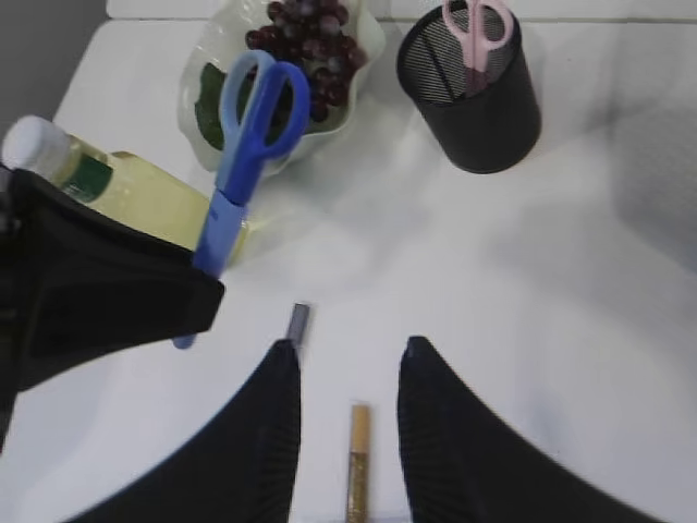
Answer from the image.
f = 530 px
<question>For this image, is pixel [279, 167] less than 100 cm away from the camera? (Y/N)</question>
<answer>Y</answer>
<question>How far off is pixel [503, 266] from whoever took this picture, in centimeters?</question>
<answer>39.4 cm</answer>
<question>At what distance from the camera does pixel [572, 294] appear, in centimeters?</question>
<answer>36.7 cm</answer>
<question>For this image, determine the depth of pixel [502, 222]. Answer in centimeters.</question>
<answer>40.5 cm</answer>
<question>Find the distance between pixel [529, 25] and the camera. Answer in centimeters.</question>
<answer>45.3 cm</answer>
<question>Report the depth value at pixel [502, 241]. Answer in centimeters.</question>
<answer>40.1 cm</answer>
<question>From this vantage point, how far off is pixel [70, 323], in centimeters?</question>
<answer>17.5 cm</answer>
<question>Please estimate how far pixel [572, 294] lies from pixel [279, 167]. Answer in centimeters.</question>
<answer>24.4 cm</answer>
